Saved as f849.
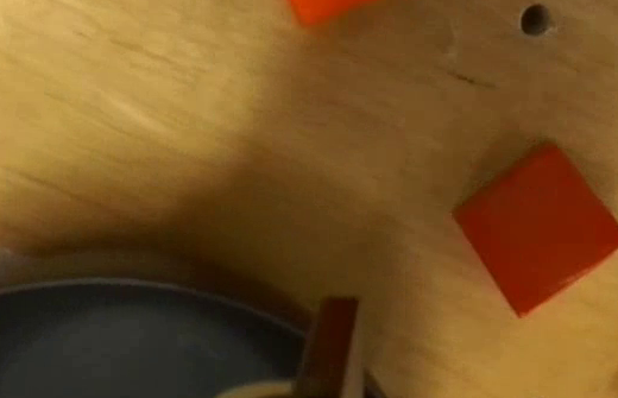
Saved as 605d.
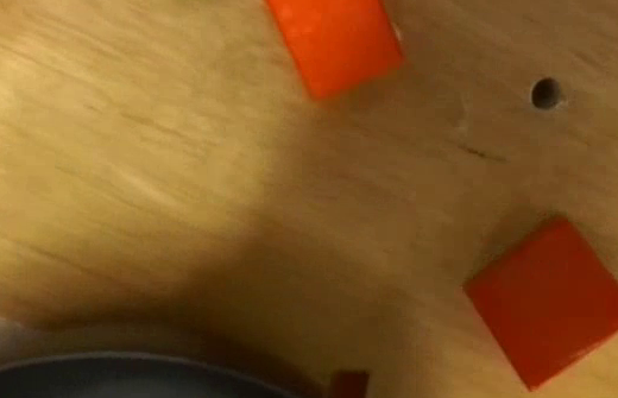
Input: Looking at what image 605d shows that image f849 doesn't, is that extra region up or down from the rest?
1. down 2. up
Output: 2
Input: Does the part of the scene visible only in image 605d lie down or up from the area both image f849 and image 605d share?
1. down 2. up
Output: 2
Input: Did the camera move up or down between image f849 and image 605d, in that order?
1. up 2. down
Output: 1
